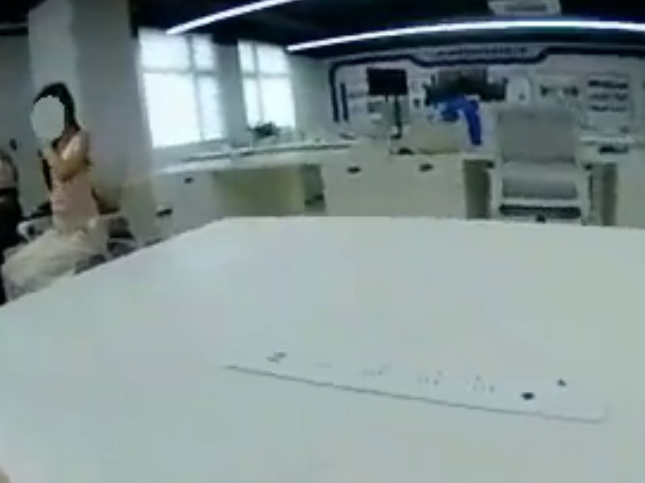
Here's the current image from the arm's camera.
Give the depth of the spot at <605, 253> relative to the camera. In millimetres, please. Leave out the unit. 622
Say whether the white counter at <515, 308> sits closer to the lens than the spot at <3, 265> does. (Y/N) Y
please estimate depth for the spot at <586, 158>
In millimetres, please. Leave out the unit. 2214
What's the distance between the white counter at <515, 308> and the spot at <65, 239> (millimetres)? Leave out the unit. 2024
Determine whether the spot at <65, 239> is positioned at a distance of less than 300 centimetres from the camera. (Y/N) Y
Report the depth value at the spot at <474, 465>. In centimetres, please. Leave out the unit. 25
